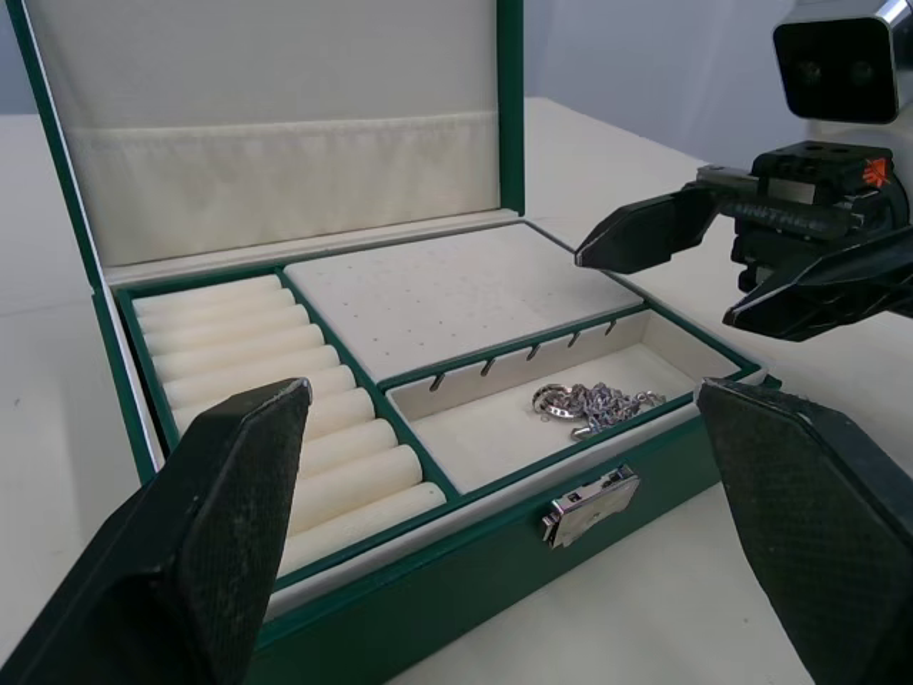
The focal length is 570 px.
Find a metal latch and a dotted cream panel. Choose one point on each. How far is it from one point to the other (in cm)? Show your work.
Metal latch: pixel (588, 503), depth ≈ 16.5 cm
Dotted cream panel: pixel (457, 293), depth ≈ 25.6 cm
Difference in the image plane ≈ 7.9 cm
Depth difference = 25.6 - 16.5 = 9.1 cm
Distance = √(difference in the image plane² + depth difference²) = √(7.9² + 9.1²) = 12.1 cm
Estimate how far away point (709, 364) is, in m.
0.244
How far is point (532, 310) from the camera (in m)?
0.250
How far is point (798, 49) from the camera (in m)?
0.194
